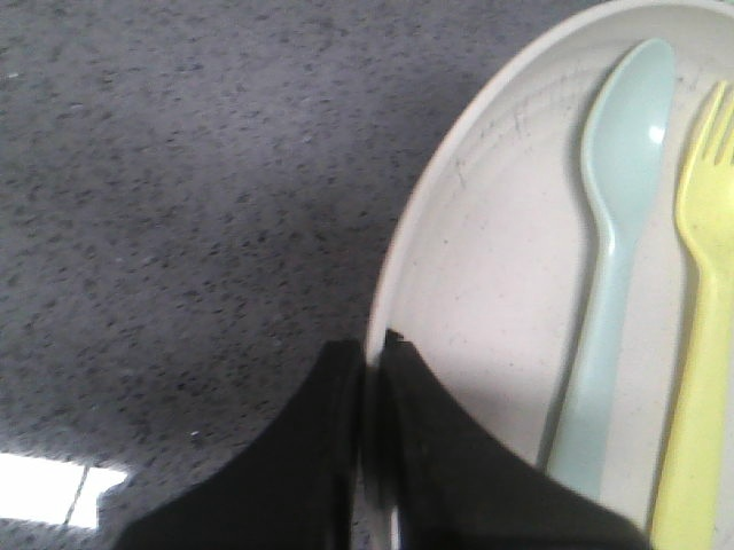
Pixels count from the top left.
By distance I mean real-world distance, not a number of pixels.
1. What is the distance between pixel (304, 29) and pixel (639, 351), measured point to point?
192mm
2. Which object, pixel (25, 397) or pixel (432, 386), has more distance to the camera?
pixel (25, 397)
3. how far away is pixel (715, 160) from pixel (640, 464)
107mm
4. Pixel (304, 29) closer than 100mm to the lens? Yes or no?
no
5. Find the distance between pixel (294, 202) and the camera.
241mm
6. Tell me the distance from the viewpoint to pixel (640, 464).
190mm
